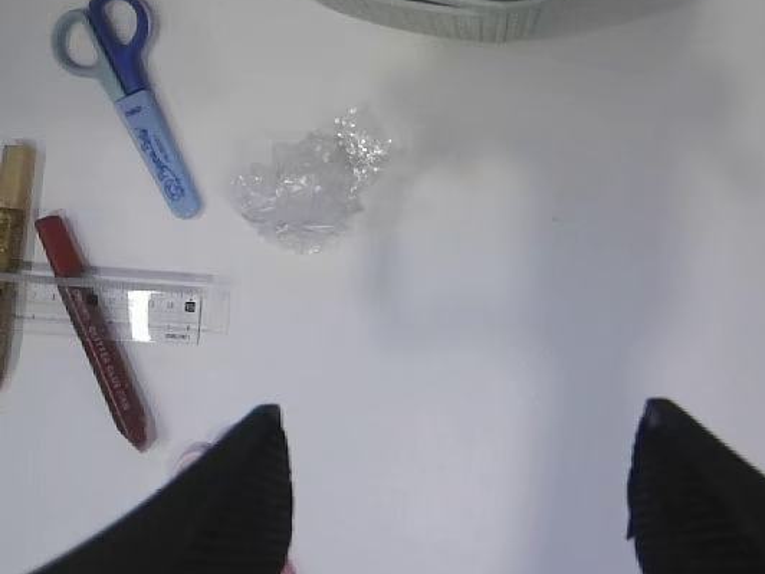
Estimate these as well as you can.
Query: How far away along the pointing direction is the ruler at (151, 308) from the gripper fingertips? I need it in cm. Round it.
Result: 23 centimetres.
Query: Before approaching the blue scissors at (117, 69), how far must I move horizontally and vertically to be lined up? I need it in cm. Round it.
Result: Left by 17 centimetres, up by 2 centimetres.
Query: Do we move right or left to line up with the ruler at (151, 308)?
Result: Left.
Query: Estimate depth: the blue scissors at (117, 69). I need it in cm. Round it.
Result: 37 centimetres.
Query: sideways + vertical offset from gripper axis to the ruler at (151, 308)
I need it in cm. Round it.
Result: Left by 15 centimetres, down by 10 centimetres.
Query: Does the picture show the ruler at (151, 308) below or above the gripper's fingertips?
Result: Above.
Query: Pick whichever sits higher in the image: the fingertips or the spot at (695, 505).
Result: The fingertips.
